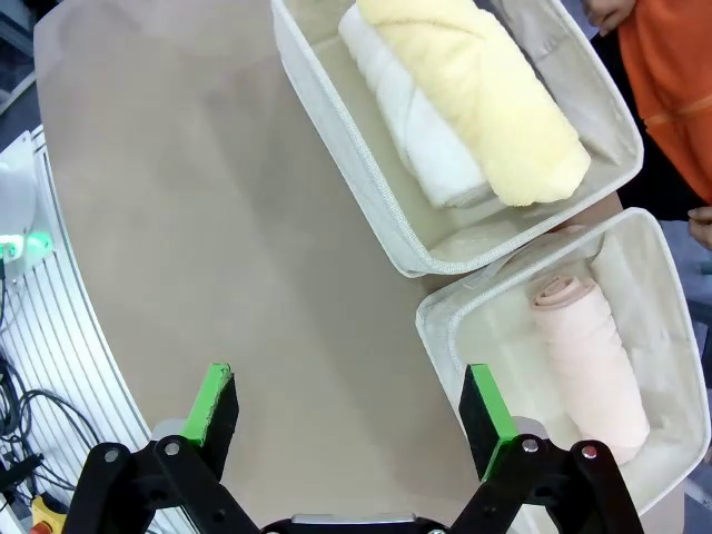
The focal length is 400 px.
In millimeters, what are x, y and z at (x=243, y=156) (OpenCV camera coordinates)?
(-111, -115, 372)

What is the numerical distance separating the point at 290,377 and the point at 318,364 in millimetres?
31

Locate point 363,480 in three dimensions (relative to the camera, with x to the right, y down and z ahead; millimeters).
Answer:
(6, 225, 403)

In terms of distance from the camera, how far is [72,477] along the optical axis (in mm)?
484

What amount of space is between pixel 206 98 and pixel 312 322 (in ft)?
0.82

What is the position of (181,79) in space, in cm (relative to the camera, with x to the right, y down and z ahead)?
(-18.2, -20.2, 35.8)

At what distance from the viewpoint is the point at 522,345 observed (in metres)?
0.39

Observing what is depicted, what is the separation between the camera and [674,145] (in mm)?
403

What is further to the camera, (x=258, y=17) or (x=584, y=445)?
(x=258, y=17)

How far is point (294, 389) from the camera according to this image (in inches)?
15.33

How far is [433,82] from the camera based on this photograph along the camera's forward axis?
0.27m

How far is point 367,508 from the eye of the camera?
1.330 feet

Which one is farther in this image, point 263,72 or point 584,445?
point 263,72

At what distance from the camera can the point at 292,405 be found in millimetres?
390

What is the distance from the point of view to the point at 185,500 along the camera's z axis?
0.240 feet

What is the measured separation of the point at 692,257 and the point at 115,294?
1.82 meters

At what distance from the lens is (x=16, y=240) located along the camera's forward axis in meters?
0.47

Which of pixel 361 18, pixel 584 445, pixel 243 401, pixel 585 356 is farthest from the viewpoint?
pixel 243 401

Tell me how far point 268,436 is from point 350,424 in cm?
8.7

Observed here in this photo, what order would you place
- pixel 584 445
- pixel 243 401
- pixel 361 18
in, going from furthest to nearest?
pixel 243 401
pixel 361 18
pixel 584 445

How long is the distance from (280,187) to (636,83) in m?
0.50

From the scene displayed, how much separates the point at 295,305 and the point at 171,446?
11.62 inches

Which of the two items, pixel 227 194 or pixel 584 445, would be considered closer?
pixel 584 445
